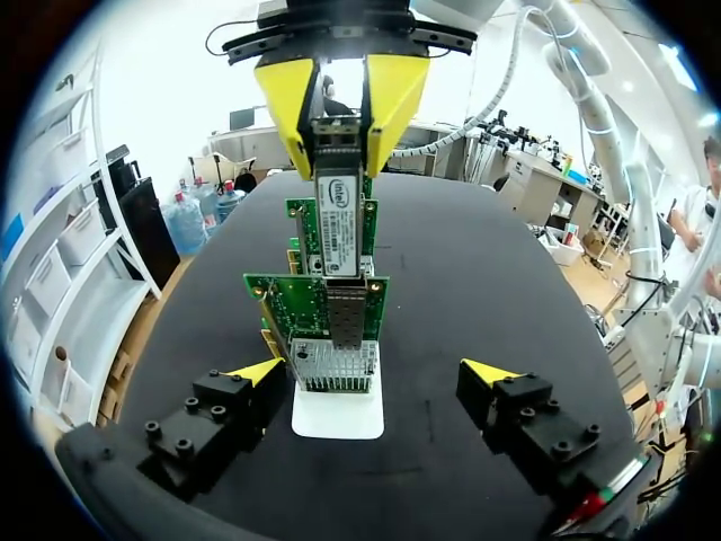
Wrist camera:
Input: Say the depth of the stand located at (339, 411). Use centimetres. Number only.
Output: 18.3
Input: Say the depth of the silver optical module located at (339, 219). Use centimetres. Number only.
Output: 7.1
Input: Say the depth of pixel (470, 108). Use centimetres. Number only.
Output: 216.8
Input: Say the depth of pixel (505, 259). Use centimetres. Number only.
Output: 37.9
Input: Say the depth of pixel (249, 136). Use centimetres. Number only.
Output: 245.0
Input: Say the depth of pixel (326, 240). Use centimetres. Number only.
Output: 7.5
